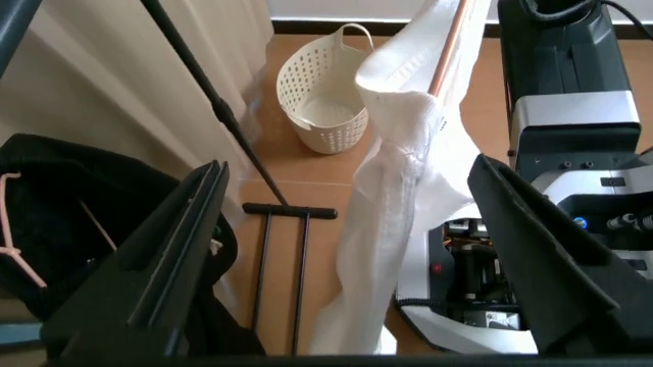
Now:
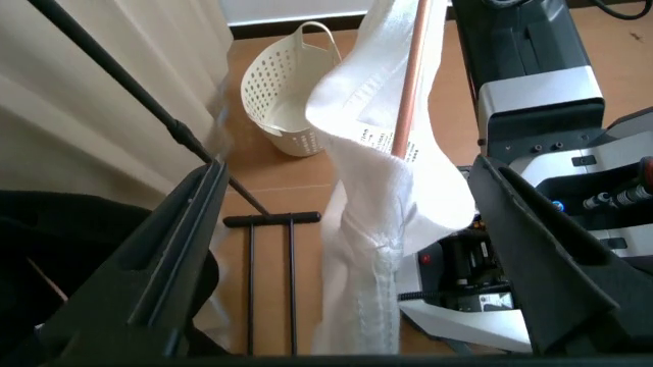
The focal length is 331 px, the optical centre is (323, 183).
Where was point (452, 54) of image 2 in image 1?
[488, 71]
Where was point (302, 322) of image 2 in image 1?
[306, 314]
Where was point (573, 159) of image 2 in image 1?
[602, 179]
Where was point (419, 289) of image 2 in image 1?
[427, 296]
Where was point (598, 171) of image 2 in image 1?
[626, 193]
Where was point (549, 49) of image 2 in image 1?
[590, 71]
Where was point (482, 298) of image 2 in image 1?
[488, 314]
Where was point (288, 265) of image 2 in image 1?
[299, 257]
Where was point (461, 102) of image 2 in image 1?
[491, 120]
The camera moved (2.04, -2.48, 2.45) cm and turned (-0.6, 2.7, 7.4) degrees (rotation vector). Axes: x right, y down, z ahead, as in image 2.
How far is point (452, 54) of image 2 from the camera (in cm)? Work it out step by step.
In image 1: (488, 71)
Lens distortion: small
With the camera's turn undone = (488, 71) rotated by (0.6, -2.7, -7.4) degrees = (454, 51)
Disparity in y = 51 - 54 = -3 px, too small to triangulate
Depth by eye ~ 153.4 cm
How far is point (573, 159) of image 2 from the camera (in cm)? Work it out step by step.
In image 1: (602, 179)
Lens distortion: small
With the camera's turn undone = (602, 179) rotated by (0.6, -2.7, -7.4) degrees = (574, 142)
Disparity in y = 142 - 159 = -17 px
Pixels from centre = 142 - 183 = -41 px
Depth = (focal length * move down - pixels from centre * move ahead) / disparity = (331 * (-2.48) - (-41) * 2.45) / (-17) = (-820.88 - (-100.45)) / (-17) = -720.43 / (-17) = 42.4 cm
